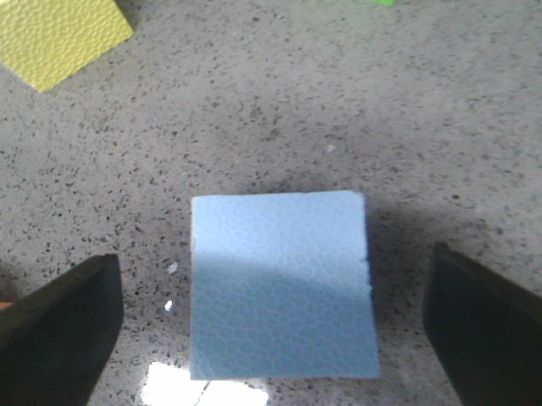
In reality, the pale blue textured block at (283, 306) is 0.058 meters wide.
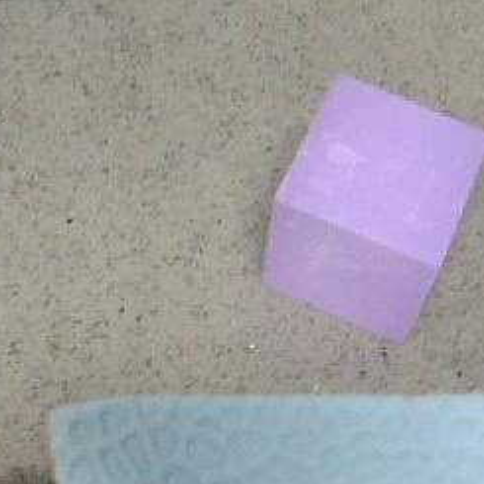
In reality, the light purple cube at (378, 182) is 0.058 meters wide.
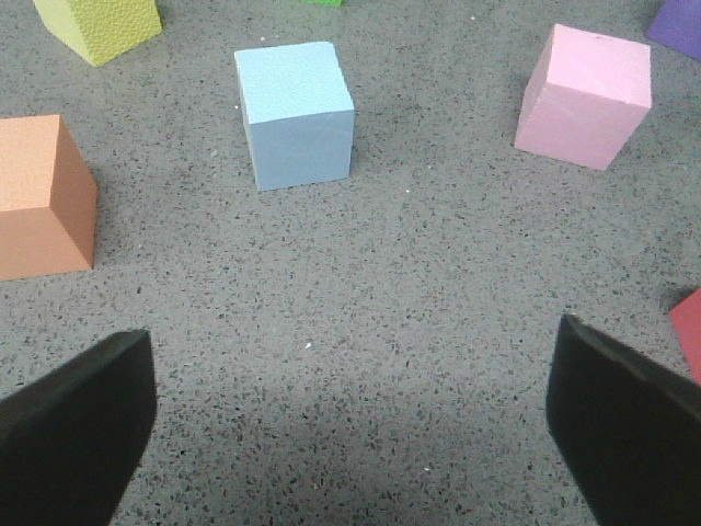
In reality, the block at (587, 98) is 0.077 meters wide.
